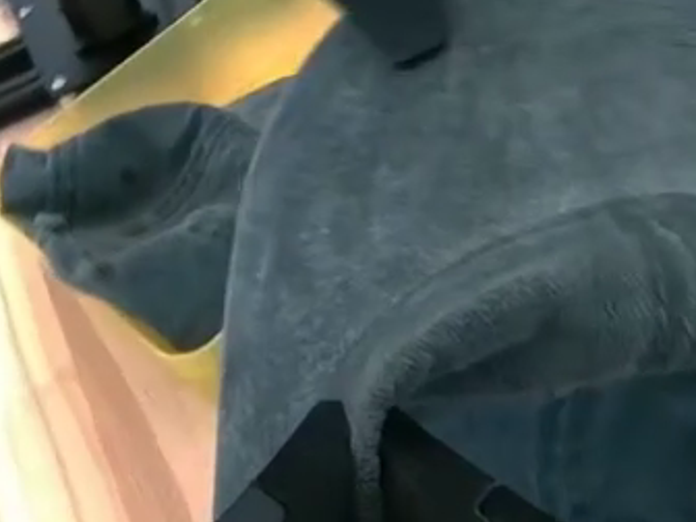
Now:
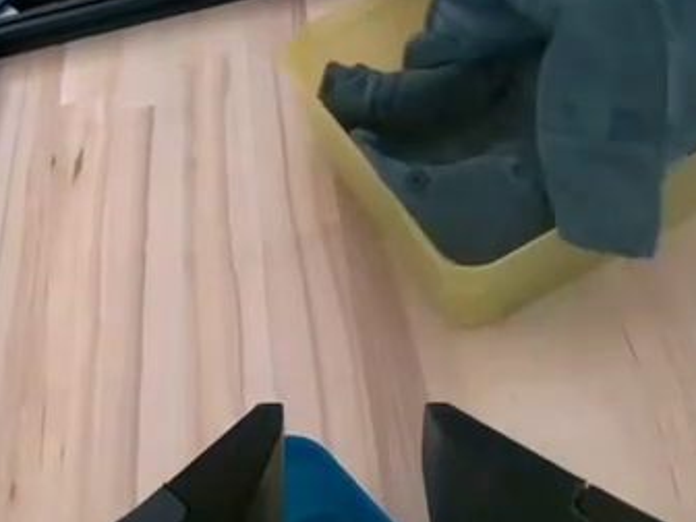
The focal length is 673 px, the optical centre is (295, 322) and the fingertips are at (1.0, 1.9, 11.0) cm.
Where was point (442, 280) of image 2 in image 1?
[177, 370]
